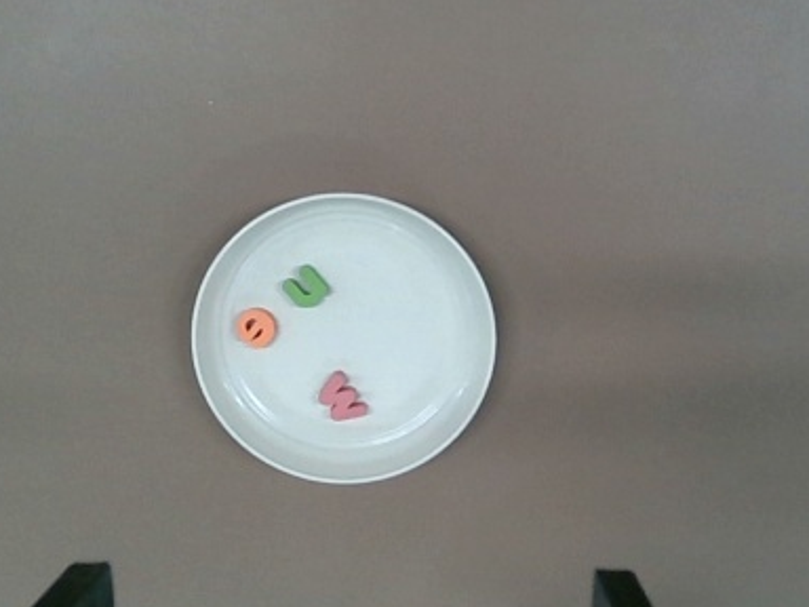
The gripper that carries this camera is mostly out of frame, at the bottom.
Quick sanity check: is the beige plate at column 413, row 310 closer than 80 cm to the end effector tips?

Yes

